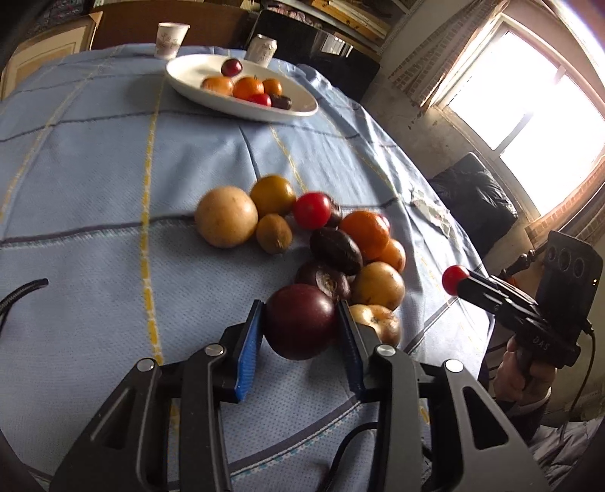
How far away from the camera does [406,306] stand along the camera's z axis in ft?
0.665

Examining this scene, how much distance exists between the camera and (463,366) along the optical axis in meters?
0.060

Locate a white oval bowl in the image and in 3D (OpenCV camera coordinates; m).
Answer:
[302,104], at (0.006, -0.252, 0.348)

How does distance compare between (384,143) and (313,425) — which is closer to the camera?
(313,425)

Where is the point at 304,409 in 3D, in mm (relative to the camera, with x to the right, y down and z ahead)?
(3, 92, 111)

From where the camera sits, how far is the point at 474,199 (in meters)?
0.990

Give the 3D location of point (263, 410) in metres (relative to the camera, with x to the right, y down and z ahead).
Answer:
(-0.019, 0.087, 0.103)

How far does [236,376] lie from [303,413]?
6.9 cm

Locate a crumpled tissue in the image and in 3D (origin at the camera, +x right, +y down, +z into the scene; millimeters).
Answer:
(430, 216), at (238, -60, 371)

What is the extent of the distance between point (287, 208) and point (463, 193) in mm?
1305

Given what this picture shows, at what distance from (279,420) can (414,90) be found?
170.9 centimetres

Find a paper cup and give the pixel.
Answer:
(171, 40)

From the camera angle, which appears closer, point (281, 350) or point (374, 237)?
point (281, 350)

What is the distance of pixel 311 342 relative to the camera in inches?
4.19

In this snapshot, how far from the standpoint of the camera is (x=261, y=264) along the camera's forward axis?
0.547 ft

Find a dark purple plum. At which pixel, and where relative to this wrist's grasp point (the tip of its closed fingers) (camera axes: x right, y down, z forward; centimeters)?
(300,321), offset (0.1, -0.1, -2.6)

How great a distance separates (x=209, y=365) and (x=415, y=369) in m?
0.070

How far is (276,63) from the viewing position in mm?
525

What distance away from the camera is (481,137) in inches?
40.95

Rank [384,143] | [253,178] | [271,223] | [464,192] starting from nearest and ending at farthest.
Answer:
[271,223], [253,178], [384,143], [464,192]

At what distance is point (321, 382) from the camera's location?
127 mm

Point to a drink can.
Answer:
(261,47)
